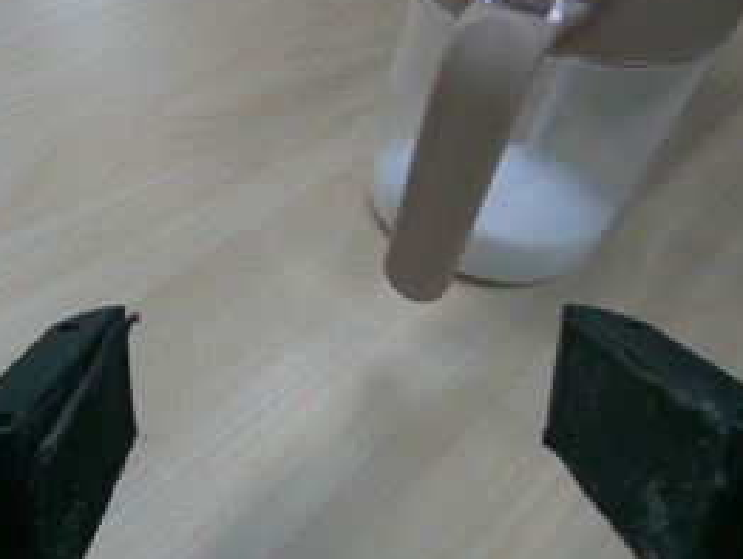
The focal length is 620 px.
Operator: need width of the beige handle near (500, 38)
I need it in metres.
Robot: ~0.017 metres
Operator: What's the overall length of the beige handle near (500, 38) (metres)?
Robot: ~0.067 metres
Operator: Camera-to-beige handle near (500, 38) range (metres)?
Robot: ~0.114 metres
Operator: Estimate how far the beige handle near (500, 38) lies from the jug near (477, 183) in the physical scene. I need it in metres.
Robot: ~0.029 metres
